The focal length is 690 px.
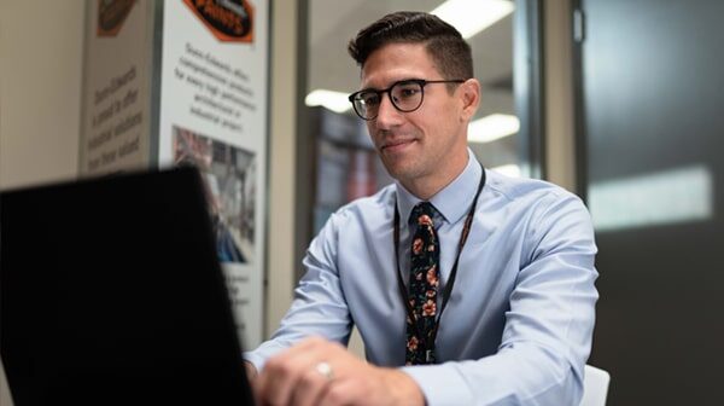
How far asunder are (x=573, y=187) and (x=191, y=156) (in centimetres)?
181

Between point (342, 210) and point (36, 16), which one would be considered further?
point (36, 16)

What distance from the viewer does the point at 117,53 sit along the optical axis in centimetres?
197

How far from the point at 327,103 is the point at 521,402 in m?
1.90

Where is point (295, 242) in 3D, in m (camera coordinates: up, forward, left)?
(-0.14, 2.42, 0.23)

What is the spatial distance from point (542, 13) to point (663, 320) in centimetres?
150

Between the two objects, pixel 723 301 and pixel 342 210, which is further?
pixel 723 301

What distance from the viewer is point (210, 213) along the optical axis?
16.5 inches

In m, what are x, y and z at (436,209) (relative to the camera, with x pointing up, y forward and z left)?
(-0.01, 1.42, -0.15)

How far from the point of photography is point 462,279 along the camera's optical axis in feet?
4.35

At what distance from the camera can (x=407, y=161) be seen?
1419mm

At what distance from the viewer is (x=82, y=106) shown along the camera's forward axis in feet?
6.84

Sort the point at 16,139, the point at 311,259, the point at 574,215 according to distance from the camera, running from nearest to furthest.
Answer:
the point at 574,215, the point at 311,259, the point at 16,139

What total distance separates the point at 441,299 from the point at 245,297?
3.32ft

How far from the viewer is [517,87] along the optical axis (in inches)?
125

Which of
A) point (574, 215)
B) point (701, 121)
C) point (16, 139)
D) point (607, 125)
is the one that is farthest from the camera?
point (607, 125)

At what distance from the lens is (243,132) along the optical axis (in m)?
2.20

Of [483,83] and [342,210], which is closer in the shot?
[342,210]

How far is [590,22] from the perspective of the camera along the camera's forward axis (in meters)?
3.00

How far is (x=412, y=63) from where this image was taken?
1433 millimetres

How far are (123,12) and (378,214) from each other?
1006 millimetres

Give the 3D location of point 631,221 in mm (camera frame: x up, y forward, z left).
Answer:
(-72, 2680, -1044)

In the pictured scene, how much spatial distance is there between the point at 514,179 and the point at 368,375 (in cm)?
94
